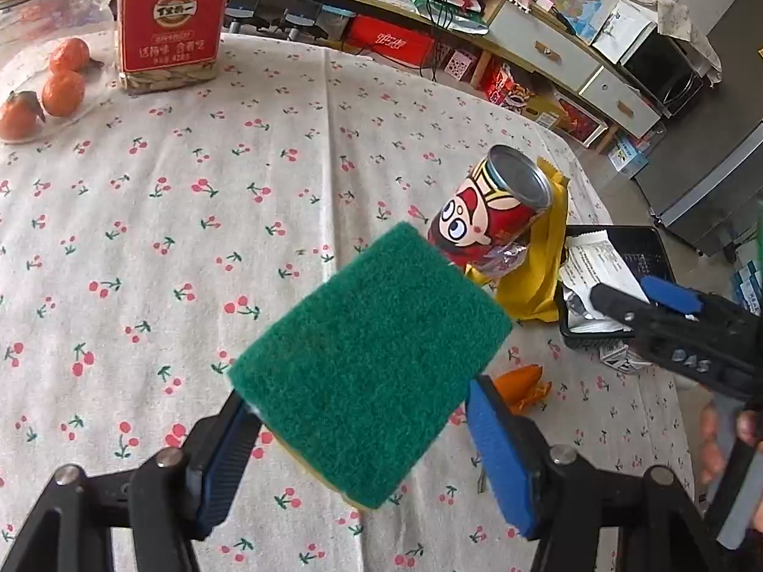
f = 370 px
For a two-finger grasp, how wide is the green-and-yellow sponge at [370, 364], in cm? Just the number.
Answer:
5.6
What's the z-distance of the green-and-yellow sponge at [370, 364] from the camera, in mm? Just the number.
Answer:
104
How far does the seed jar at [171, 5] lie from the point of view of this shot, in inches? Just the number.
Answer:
7.1
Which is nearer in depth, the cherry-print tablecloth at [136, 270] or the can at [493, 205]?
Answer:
cherry-print tablecloth
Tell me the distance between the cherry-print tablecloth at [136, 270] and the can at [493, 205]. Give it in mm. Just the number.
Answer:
205
